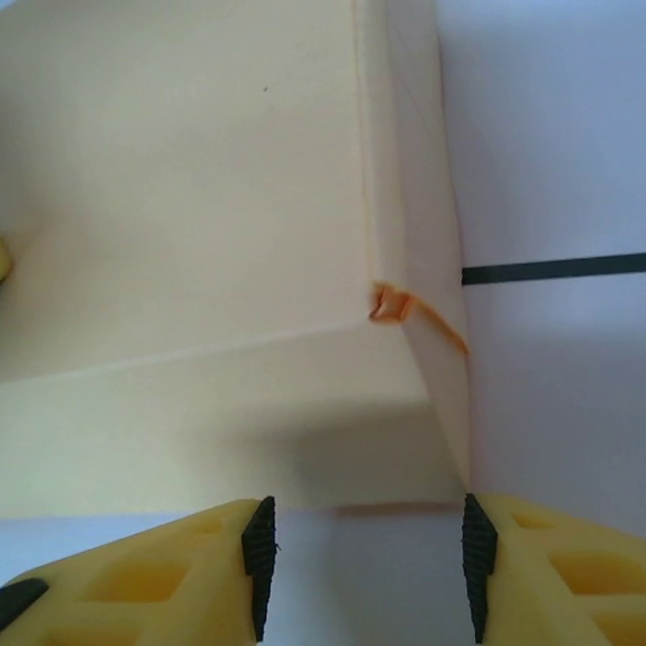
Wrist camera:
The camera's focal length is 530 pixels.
the box located at (x=197, y=241) offset from gripper (L/R): left by 2.9 centimeters
fingertip advance needed to reach the box located at (x=197, y=241): 1.8 centimeters
the box located at (x=197, y=241) up/down offset (gripper frame): up by 4.6 centimeters
